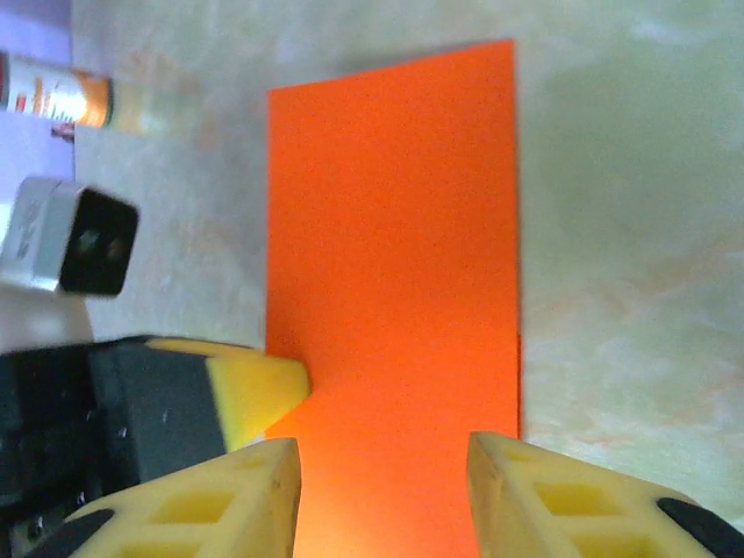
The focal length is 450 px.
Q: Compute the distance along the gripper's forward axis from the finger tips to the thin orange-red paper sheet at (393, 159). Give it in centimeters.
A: Estimated 10.5 cm.
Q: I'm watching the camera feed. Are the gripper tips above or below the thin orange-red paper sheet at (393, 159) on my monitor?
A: In the photo, the gripper tips are below the thin orange-red paper sheet at (393, 159).
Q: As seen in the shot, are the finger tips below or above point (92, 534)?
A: In the shot, the finger tips are above point (92, 534).
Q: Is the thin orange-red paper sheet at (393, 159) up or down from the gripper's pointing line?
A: It's up in the gripper's frame.
